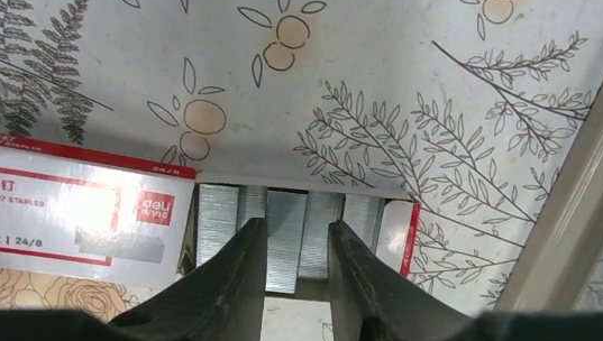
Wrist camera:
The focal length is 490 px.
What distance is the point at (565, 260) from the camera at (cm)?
~15 centimeters
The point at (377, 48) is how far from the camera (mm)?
~140 millimeters
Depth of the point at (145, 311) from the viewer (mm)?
~79 millimeters
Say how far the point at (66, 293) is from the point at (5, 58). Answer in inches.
~3 inches
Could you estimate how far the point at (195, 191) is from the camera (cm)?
~15 centimeters
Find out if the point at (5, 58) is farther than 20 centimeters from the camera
no
